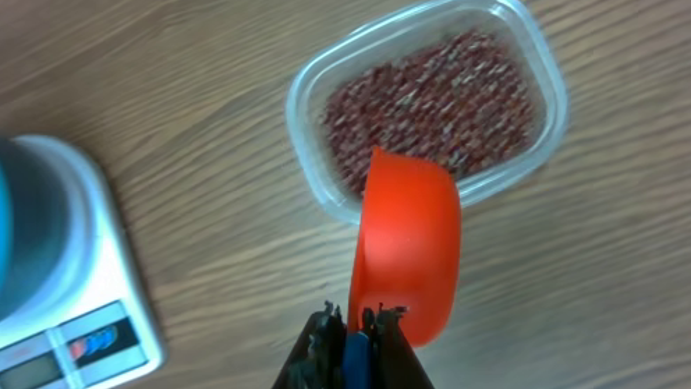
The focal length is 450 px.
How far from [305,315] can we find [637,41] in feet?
1.024

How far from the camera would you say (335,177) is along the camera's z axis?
1.002 ft

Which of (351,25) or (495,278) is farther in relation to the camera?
(351,25)

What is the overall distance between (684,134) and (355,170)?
22.5cm

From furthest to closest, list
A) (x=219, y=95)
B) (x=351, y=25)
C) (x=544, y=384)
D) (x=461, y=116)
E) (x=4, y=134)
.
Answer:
(x=4, y=134) > (x=219, y=95) > (x=351, y=25) > (x=544, y=384) > (x=461, y=116)

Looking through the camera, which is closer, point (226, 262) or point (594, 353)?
point (594, 353)

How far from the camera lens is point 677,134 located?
294 millimetres

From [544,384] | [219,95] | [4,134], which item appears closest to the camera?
[544,384]

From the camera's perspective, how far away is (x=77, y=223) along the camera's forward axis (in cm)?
35.4

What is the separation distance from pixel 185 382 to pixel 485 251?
10.18 inches

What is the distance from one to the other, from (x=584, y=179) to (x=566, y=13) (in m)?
0.120

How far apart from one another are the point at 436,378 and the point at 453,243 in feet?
0.755

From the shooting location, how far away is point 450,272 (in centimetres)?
13.5

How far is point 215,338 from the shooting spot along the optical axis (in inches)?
14.55

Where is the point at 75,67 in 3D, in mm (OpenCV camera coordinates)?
(-237, -112, 402)

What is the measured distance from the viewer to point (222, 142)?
1.213 feet

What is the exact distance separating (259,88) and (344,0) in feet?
0.317

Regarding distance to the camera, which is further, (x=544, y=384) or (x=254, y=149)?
(x=254, y=149)

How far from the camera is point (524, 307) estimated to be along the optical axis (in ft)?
1.039

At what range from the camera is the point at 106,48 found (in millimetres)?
395

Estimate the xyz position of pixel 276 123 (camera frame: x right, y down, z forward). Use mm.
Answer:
(-54, -57, 359)

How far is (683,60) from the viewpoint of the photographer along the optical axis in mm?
293

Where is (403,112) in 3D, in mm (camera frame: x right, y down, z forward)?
(38, -54, 294)
